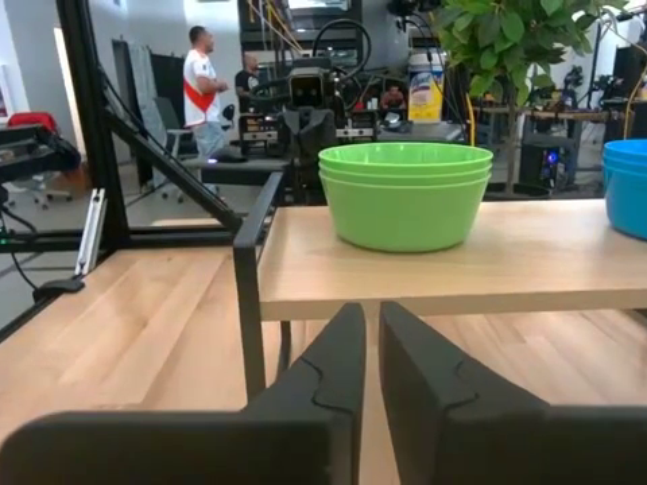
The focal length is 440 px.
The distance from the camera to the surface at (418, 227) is 10.6 inches.
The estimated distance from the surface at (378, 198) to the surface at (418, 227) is 1.2 inches.
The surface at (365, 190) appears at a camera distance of 10.6 inches.
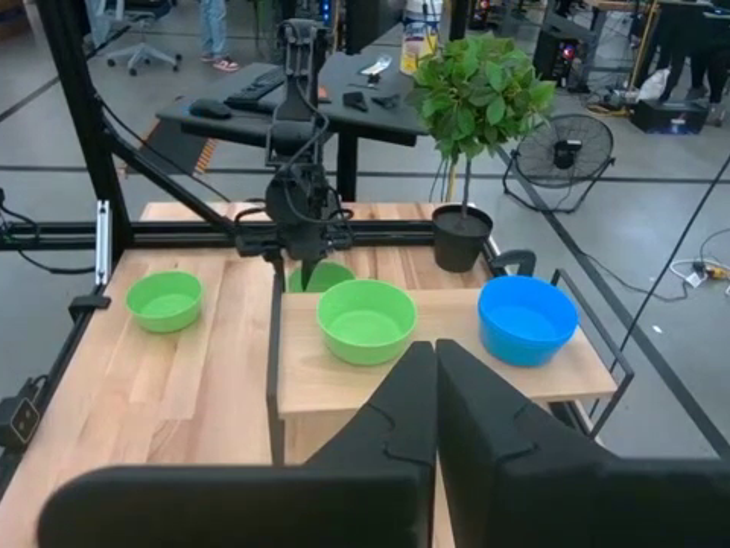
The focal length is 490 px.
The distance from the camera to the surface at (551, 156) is 110.2 inches.
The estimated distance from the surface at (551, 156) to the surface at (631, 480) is 119.7 inches.
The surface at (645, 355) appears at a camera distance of 77.4 inches.
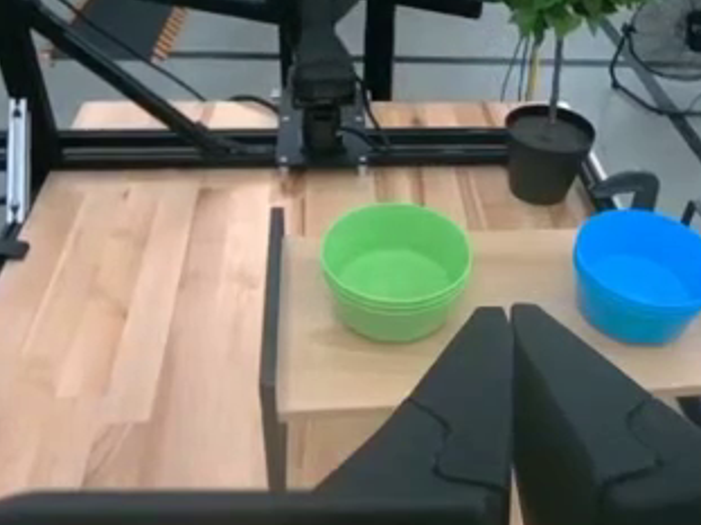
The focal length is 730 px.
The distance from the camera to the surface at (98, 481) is 26.0 inches.
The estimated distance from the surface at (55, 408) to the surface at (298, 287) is 10.5 inches.
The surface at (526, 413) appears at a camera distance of 3.3 inches.
